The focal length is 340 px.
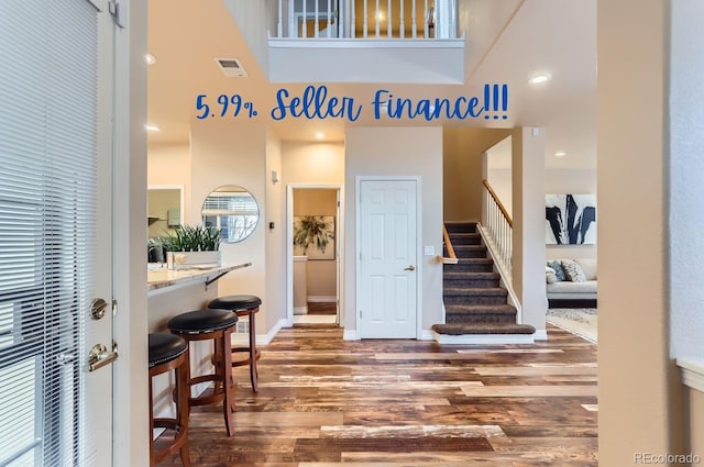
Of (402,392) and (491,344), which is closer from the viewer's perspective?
(402,392)

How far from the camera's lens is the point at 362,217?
4270 mm

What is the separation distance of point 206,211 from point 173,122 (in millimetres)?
1160

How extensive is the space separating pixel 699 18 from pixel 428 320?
12.0ft

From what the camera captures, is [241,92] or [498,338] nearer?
[241,92]

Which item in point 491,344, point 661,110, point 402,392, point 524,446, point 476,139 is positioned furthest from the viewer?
point 476,139

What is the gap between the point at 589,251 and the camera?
263 inches

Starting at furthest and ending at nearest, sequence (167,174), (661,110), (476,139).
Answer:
(476,139) > (167,174) > (661,110)

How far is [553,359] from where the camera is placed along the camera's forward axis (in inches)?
142

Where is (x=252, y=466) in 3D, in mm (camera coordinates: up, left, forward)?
(-1338, 571, 1963)

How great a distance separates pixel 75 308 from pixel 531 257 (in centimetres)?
446

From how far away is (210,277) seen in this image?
291 cm

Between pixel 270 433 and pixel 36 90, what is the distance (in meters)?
2.21

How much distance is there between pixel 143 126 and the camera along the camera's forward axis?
1369 mm

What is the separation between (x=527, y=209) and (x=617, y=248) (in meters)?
3.28

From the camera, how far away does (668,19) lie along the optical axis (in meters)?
1.06

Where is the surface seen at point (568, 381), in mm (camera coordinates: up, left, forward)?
(-1337, -1945, 3078)

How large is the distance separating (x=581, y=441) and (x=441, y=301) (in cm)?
213

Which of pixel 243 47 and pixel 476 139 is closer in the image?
pixel 243 47

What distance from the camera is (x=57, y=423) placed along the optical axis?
102cm

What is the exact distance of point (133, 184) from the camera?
51.2 inches

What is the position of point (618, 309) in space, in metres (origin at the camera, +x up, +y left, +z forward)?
(-0.27, -0.96, 1.23)

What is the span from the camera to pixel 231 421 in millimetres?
2289
